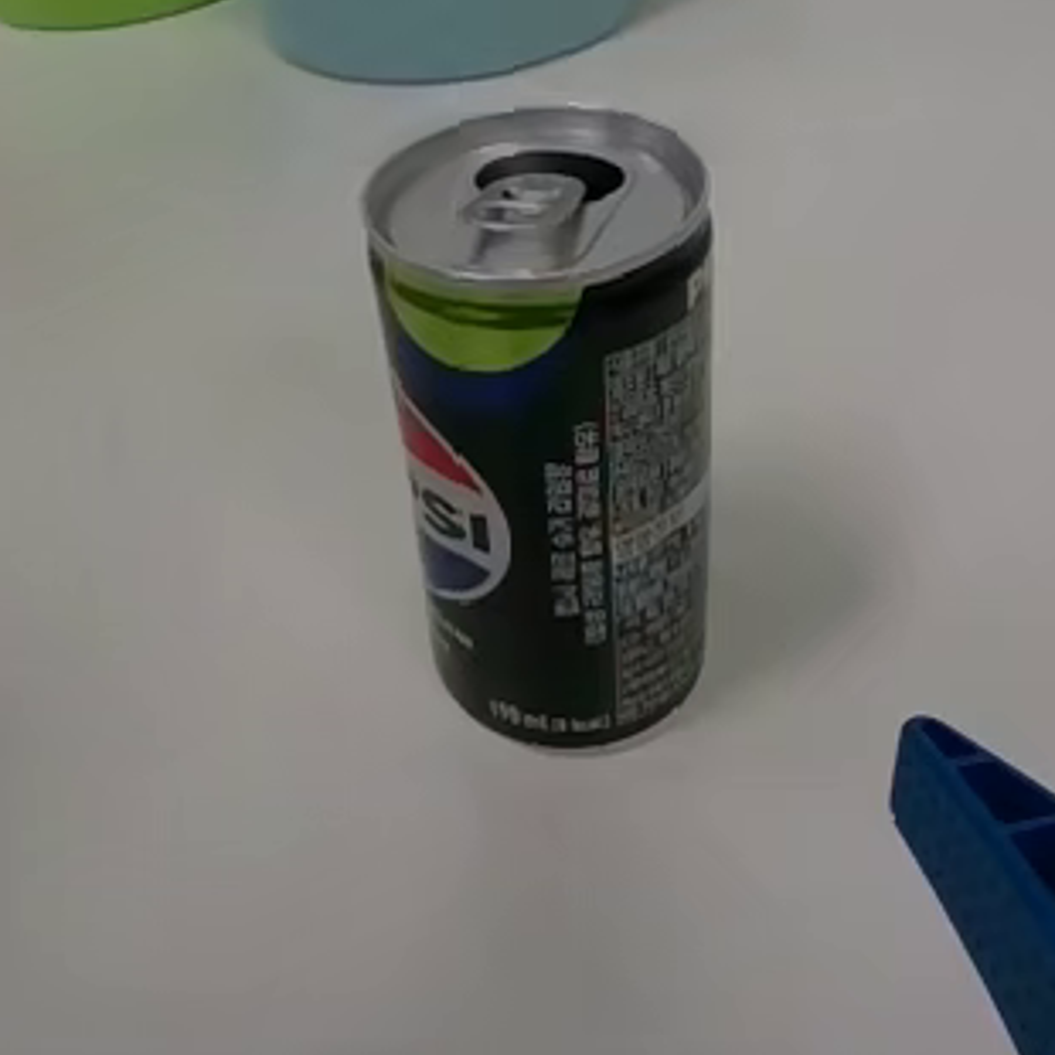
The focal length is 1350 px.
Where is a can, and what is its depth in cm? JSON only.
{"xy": [549, 321], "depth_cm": 18.5}
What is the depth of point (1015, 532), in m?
0.270
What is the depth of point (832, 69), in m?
0.443
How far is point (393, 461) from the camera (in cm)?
31.2
